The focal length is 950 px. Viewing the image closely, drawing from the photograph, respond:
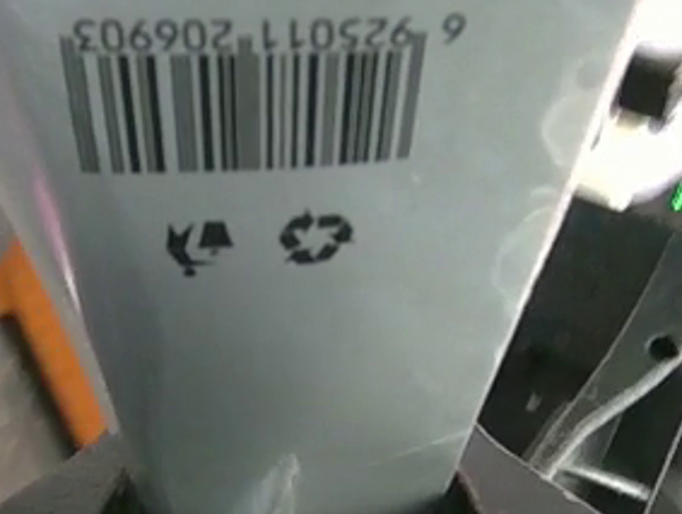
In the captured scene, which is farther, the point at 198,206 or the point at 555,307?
the point at 555,307

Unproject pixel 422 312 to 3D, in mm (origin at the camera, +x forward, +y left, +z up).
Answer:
(75, -6, -4)

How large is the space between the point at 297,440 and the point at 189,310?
0.069 ft

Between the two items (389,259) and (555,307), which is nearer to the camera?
(389,259)

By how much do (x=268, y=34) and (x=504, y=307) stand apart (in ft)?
0.109

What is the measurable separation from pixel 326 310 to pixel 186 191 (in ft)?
0.055

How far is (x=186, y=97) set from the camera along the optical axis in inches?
2.20

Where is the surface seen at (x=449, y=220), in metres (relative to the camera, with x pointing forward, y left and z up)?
(0.068, -0.008, 0.003)

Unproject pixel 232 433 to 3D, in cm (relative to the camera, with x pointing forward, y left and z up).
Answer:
(8.3, 1.0, -1.5)

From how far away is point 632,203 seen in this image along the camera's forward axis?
0.322 m

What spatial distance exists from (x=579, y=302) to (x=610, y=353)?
3.2 cm

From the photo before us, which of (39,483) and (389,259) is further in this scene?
(39,483)

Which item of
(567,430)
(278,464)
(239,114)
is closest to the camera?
(239,114)

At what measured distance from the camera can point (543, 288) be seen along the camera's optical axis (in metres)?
0.291

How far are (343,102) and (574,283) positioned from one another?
0.787ft

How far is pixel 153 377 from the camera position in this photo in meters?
0.076

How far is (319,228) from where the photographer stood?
0.066 meters

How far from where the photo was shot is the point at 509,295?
0.076m

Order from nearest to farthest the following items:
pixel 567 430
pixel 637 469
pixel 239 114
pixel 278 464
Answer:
pixel 239 114 < pixel 278 464 < pixel 567 430 < pixel 637 469

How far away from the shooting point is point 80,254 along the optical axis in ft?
0.213

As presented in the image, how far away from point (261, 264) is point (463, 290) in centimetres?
1.7

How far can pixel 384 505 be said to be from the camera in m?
0.098

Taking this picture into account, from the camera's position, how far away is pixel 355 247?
0.068m
